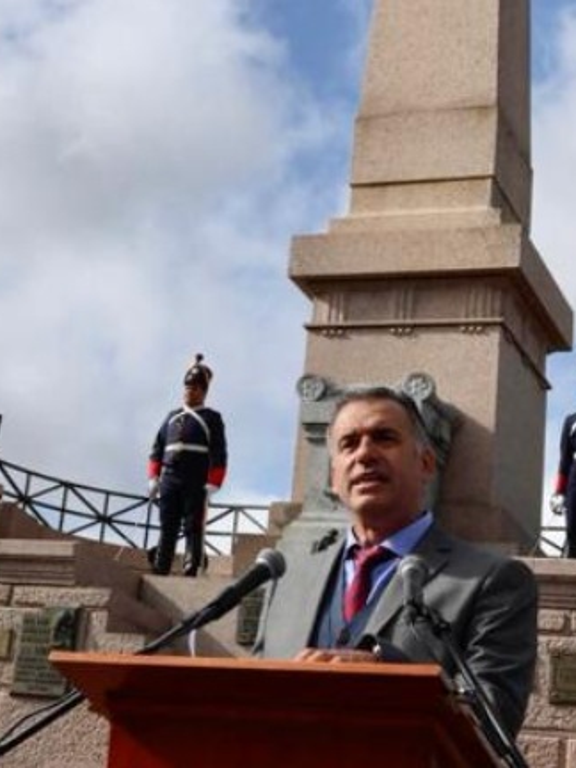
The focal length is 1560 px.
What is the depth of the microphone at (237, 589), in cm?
317.8
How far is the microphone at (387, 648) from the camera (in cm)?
278.5
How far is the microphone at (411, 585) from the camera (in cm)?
300.2
